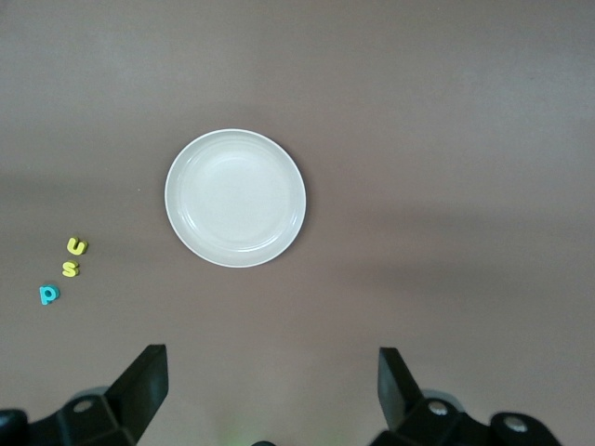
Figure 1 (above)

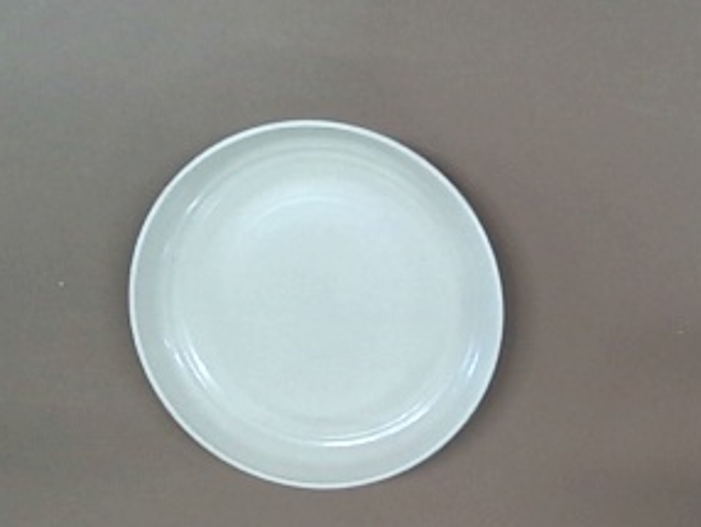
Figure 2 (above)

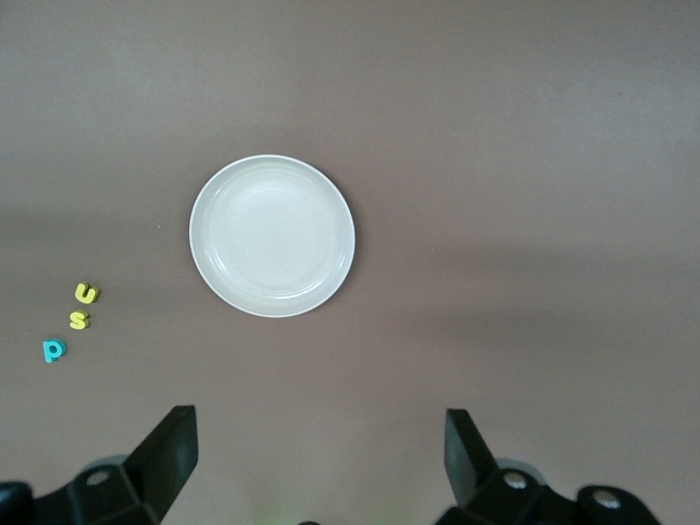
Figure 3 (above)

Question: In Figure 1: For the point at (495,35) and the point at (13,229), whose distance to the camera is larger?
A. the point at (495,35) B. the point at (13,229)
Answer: B

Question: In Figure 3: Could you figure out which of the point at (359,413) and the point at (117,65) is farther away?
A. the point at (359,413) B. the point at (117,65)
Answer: A

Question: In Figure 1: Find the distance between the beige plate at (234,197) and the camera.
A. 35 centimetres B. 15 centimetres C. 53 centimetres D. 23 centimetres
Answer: C

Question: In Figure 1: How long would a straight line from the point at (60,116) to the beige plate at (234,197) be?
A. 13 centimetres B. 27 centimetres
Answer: B

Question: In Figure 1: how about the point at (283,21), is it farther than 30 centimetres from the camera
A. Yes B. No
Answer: A

